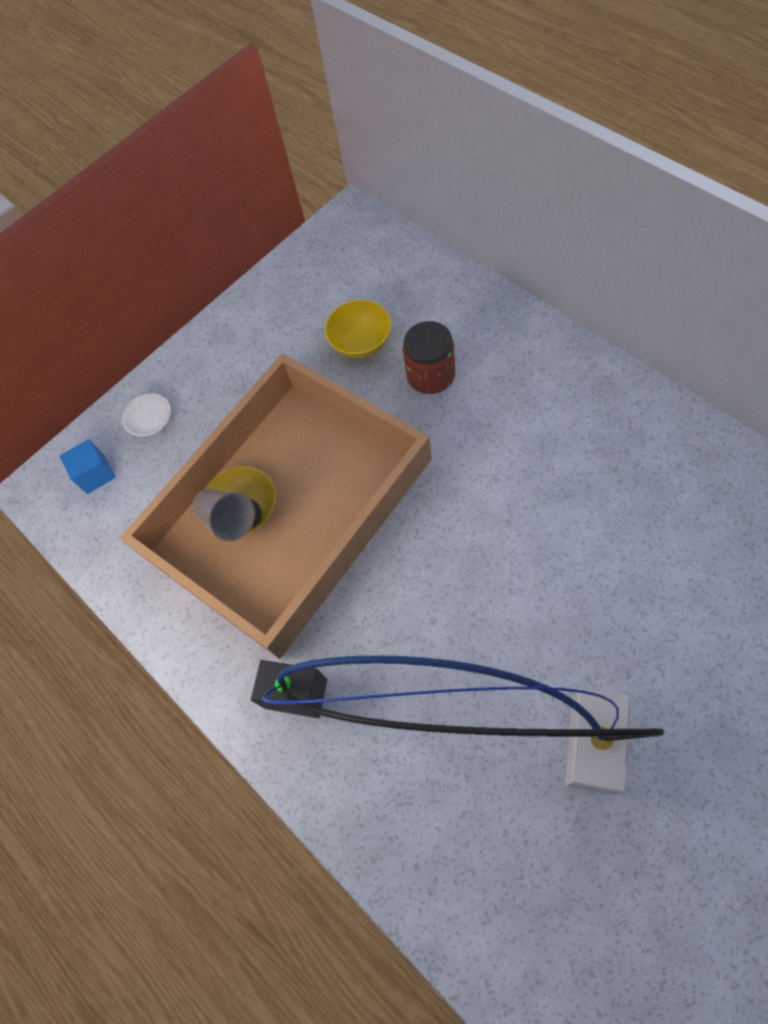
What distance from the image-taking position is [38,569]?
1.935 m

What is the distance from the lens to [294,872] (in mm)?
1566

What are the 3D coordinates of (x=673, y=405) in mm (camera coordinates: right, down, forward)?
(470, -173, 1169)

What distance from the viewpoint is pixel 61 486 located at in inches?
48.77

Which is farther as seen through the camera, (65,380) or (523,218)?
(65,380)

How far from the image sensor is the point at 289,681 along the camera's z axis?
0.972 meters

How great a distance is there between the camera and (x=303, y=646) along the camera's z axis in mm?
1077

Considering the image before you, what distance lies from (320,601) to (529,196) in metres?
0.700

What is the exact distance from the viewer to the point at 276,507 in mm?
1172

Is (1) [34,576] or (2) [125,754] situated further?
(1) [34,576]

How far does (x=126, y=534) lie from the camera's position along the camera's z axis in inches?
43.37

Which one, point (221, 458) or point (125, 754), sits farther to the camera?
point (125, 754)

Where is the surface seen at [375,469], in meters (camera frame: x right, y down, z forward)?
(-0.014, -0.070, 1.180)

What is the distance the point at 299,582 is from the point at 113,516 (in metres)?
0.348

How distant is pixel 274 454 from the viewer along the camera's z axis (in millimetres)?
1213

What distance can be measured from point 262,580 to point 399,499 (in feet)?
0.821

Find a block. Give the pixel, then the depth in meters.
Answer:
(87,466), 1.183 meters

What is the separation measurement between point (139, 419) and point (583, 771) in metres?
0.917
